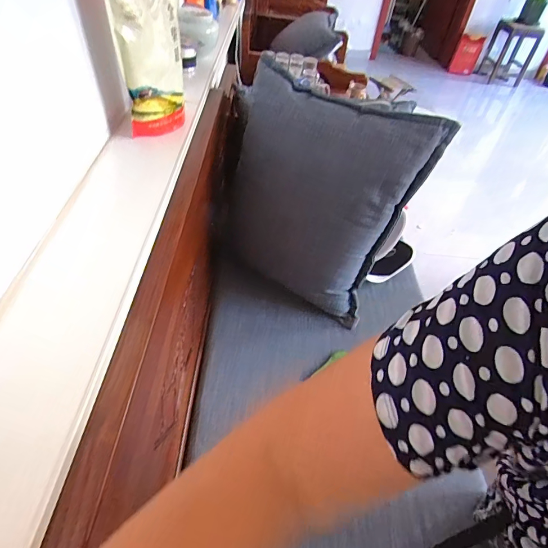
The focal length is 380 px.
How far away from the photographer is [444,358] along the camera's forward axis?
20.2 cm

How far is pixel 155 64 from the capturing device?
618mm

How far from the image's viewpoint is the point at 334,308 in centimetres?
101.9

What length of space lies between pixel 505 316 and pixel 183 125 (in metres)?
0.69

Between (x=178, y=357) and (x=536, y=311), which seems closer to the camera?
(x=536, y=311)

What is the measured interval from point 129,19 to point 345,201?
19.71 inches

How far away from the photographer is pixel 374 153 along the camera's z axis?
0.79 m

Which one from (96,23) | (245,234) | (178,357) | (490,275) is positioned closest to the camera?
(490,275)

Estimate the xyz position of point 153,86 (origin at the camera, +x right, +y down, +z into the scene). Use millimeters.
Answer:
(-200, -312, 639)

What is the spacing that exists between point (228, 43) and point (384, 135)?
87.9 centimetres

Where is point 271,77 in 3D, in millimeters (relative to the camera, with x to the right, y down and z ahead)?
(-6, -449, 881)

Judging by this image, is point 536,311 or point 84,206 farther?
point 84,206

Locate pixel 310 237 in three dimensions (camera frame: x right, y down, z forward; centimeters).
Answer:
(8.9, -8.9, 94.1)

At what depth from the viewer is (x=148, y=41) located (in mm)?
591

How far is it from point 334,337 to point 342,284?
138 mm

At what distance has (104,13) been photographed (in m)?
0.53

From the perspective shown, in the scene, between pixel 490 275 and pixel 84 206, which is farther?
pixel 84 206

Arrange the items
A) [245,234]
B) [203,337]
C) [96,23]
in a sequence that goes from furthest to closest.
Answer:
[245,234] > [203,337] > [96,23]

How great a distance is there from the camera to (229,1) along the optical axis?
4.606ft

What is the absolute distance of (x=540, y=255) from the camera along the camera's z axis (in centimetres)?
18.4

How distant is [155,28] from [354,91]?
1.25m

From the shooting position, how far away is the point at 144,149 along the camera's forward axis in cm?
66.1

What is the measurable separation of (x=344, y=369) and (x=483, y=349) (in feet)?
0.33
